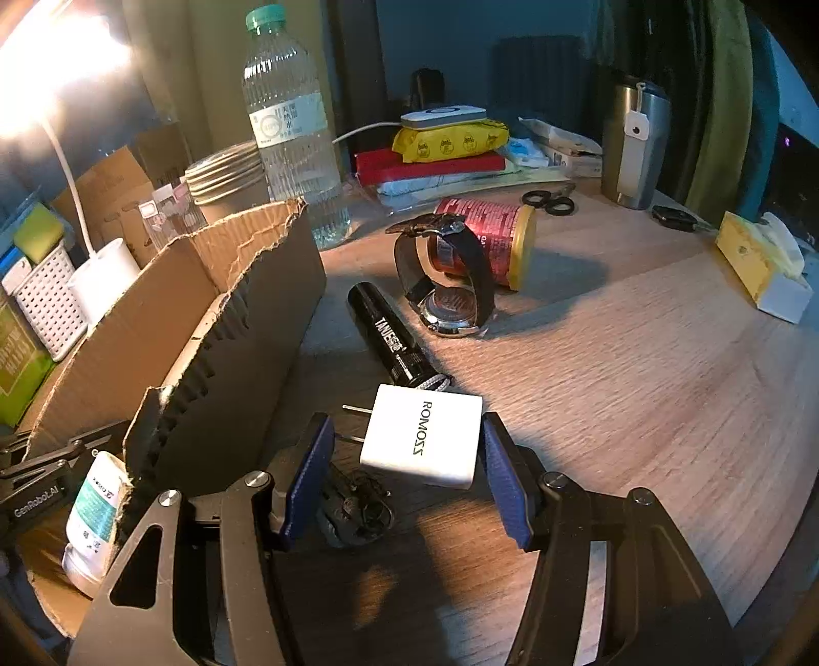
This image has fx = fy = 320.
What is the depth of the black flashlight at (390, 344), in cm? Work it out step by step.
Real size ≈ 2.3 cm
Endpoints: (376, 357), (408, 330)
Size in pixels = √((408 - 376)² + (357 - 330)²) = 42 px
Depth = focal length · real size / size in pixels = 320 · 2.3 / 42 = 17.5 cm
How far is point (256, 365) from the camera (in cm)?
13.3
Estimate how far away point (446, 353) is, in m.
0.174
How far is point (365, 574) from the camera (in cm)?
9.8
